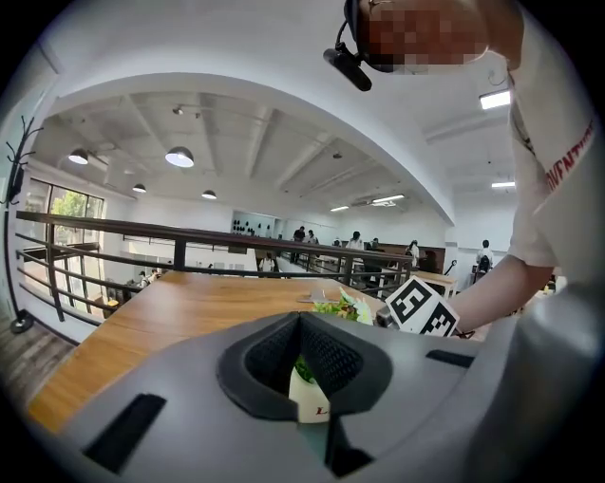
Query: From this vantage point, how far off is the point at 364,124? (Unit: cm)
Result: Roughly 118.3 centimeters from the viewpoint.
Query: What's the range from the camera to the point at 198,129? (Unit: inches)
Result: 106.9 inches.
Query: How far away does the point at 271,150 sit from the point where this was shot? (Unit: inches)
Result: 158.1 inches from the camera.
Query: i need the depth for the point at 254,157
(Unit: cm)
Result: I'd say 423.5 centimeters.
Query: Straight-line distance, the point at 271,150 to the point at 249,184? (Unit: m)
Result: About 2.094 meters.
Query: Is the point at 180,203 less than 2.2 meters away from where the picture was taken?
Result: nope
